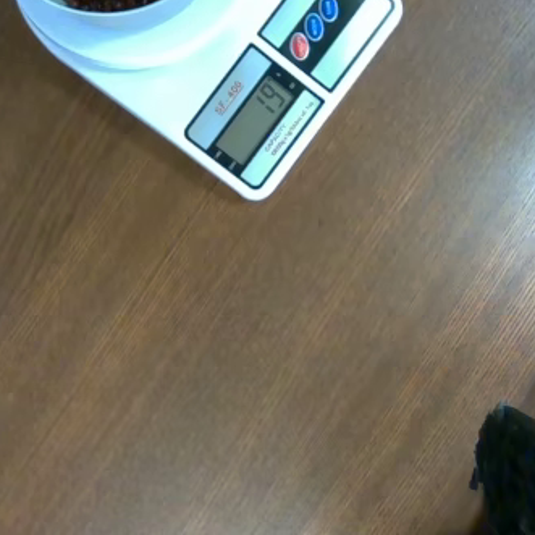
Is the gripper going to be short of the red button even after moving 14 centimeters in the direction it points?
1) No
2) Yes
2

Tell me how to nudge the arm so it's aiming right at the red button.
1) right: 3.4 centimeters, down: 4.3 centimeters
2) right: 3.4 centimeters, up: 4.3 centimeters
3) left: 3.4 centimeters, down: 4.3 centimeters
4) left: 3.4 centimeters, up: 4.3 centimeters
2

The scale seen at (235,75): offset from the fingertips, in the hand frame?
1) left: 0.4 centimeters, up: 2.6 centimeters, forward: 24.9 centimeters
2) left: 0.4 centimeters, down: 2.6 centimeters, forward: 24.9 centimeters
1

